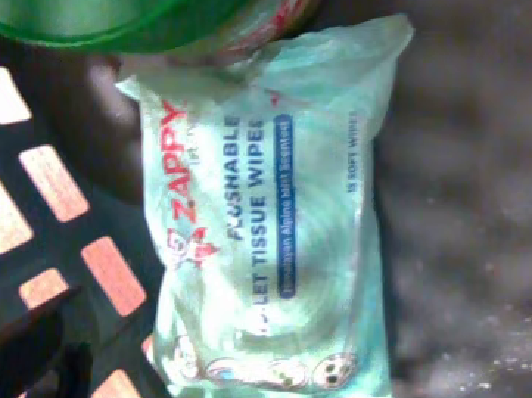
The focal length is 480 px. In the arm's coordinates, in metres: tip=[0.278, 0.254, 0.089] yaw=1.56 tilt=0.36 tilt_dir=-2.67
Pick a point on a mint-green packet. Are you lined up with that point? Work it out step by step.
Mint-green packet: pixel (261, 127)
Going straight down, the gripper lands at: (348, 250)
Gap right in the picture ~ -0.020 m
Gap up in the picture ~ 0.034 m
Picture right, in the arm's axes = (cos(yaw), sin(yaw)) = (cos(1.56), sin(1.56)) = (0.011, 1.000)
Picture up, in the arm's axes = (-sin(yaw), cos(yaw)) = (-1.000, 0.011)
Move = gap right * picture right + gap up * picture up = -0.020 * (0.011, 1.000) + 0.034 * (-1.000, 0.011) = (-0.034, -0.020) m
New position = tip + move = (0.278, 0.254) + (-0.034, -0.020) = (0.244, 0.234) m
Length of the move = sqrt((-0.034)**2 + (-0.020)**2) = 0.039 m
Lined up (within 0.02 m)? 0.039 >= 0.02, so no
